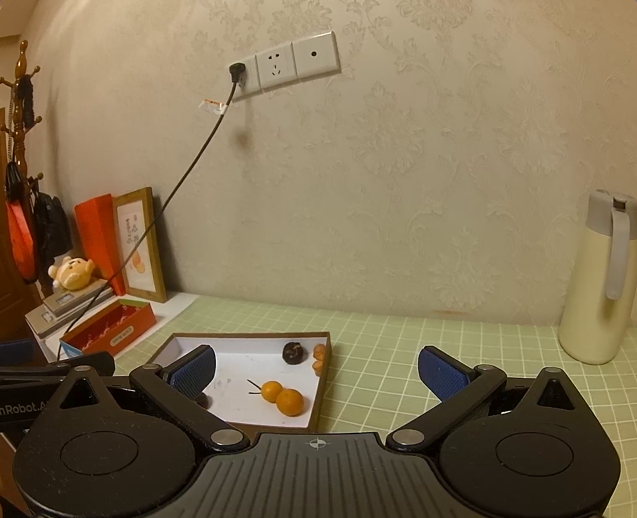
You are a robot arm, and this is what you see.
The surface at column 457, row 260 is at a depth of 52.6 centimetres.
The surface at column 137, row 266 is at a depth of 86.1 centimetres.
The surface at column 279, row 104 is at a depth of 56.1 centimetres.
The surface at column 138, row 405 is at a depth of 7.4 centimetres.
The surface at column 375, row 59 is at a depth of 45.7 centimetres.
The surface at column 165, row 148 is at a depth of 72.9 centimetres.
